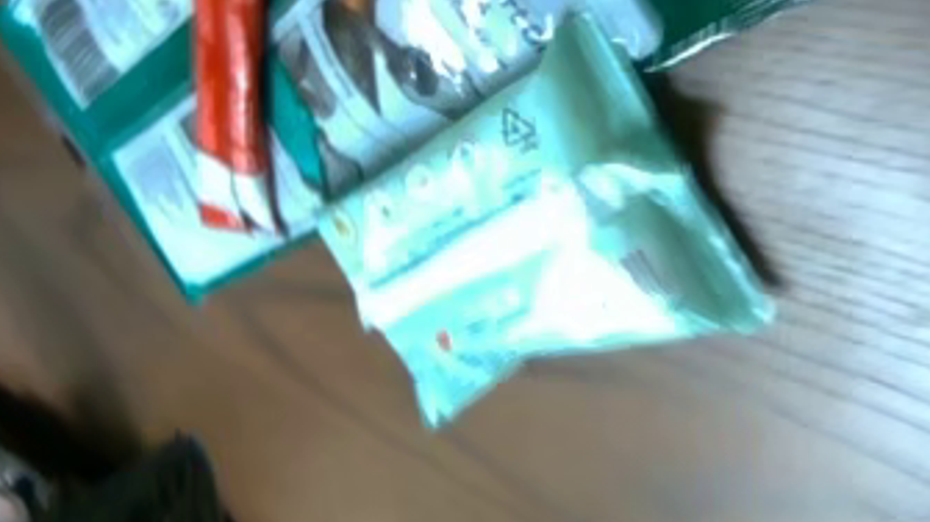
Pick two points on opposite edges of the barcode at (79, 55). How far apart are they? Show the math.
Actual size ≈ 3.8 cm
Edges: (51, 1), (99, 92)
Apparent size = √((99 − 51)² + (92 − 1)²) = 103 px
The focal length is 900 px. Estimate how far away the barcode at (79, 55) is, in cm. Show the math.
Distance = focal length × actual size ÷ apparent size = 900 × 3.8 ÷ 103 = 33.2 cm
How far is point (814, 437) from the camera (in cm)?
23.6
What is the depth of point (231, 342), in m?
0.384
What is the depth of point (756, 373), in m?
0.238
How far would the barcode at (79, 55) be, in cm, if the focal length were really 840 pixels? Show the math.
Distance = focal length × actual size ÷ apparent size = 840 × 3.8 ÷ 103 = 31.0 cm
